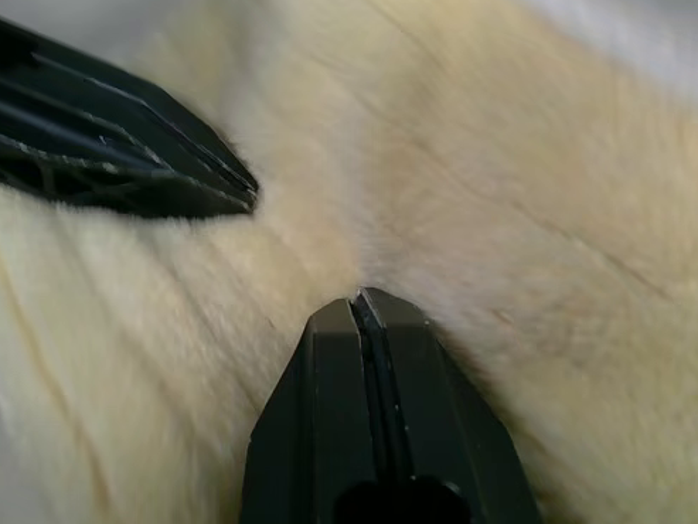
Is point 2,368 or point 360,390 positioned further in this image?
point 2,368

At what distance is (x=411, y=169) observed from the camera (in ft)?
0.336

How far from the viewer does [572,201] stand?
88 millimetres

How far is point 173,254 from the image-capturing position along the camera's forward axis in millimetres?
107

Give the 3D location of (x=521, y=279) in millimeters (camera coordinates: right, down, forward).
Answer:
(26, 3, 85)

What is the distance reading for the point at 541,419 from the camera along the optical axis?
7.6 cm

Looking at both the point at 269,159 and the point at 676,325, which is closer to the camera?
the point at 676,325

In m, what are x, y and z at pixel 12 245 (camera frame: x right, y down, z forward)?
(-0.071, -0.004, 0.111)

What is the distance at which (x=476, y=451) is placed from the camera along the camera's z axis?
63mm

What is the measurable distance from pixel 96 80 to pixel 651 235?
0.340 feet

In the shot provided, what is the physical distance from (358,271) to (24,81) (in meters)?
0.075

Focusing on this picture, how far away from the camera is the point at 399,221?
99 millimetres

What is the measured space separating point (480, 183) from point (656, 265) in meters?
0.029

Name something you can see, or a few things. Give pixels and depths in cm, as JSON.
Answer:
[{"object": "towel", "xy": [494, 196], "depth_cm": 9.4}]

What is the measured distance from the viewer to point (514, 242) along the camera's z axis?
89mm

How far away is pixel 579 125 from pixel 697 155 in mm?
17

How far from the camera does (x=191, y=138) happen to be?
0.372 ft
